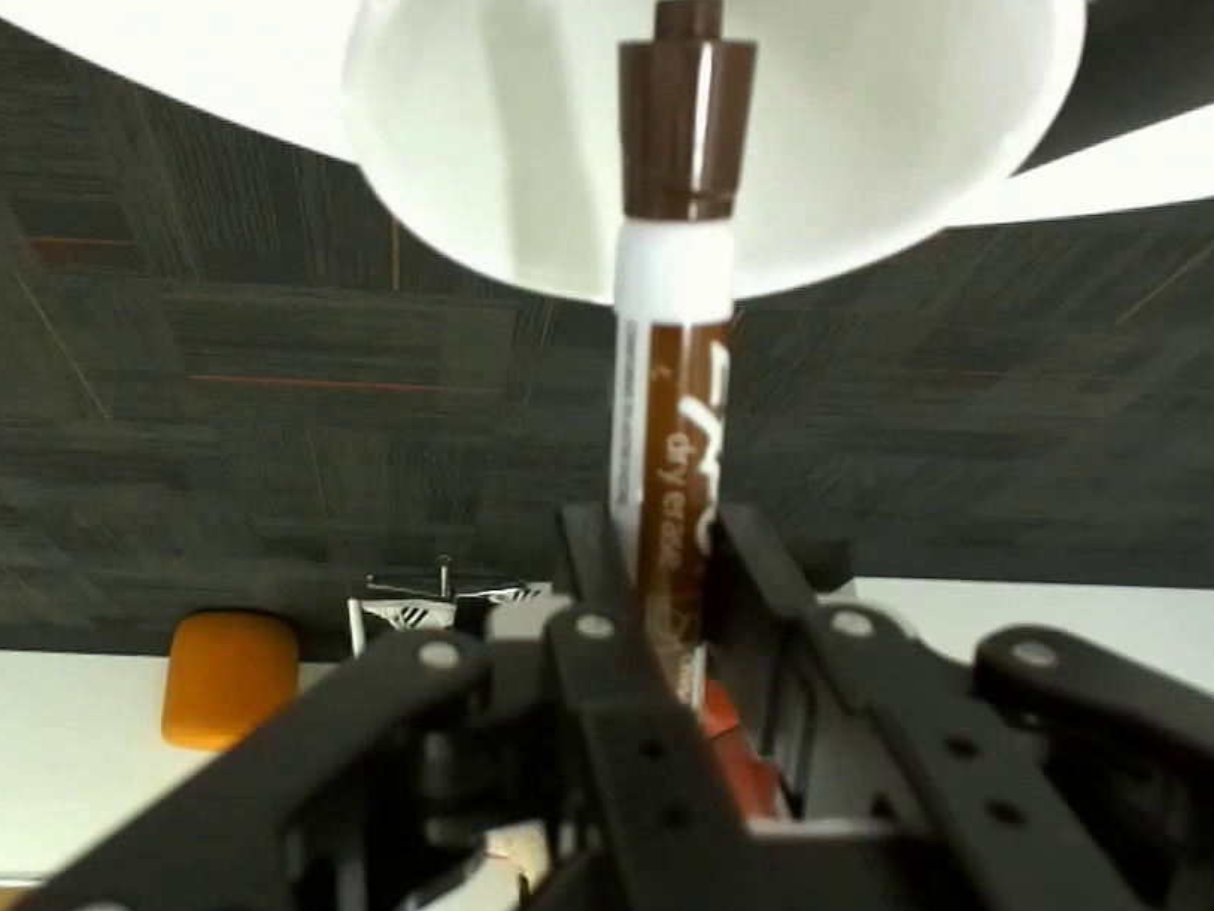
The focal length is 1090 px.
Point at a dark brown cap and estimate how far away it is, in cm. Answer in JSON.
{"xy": [682, 127], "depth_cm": 15.2}
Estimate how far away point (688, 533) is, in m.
0.166
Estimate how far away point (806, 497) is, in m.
3.026
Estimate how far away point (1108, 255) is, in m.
1.879
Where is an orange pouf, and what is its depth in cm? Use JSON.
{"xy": [231, 652], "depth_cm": 418.7}
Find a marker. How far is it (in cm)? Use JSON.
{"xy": [682, 67], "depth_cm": 14.8}
